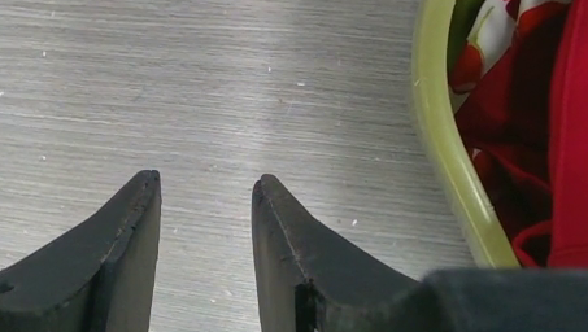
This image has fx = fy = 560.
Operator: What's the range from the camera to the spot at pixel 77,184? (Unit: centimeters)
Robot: Approximately 36.2 centimeters.
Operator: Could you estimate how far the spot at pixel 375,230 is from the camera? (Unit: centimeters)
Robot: It's about 35.7 centimeters away.
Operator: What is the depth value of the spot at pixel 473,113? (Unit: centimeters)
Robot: It's about 24.6 centimeters away.
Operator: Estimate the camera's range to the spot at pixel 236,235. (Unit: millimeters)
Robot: Somewhere near 361 millimeters.
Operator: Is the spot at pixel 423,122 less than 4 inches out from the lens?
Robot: no
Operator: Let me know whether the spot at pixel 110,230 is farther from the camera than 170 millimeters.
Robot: no
